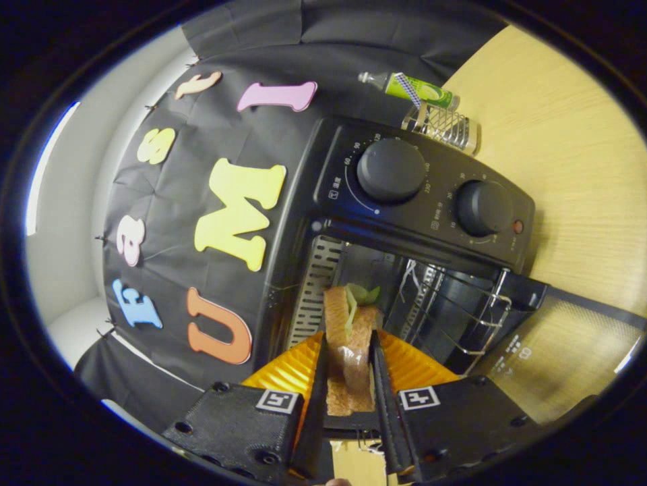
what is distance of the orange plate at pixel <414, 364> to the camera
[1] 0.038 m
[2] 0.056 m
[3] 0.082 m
3
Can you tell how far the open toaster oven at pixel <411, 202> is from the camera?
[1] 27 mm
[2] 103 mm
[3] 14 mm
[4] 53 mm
2
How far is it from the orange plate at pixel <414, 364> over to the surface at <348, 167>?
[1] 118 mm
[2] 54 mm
1
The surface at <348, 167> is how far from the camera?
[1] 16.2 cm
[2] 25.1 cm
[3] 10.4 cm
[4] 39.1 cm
3
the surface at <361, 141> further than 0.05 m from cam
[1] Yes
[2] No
1
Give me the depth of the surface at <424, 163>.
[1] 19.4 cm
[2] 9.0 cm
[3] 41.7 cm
2
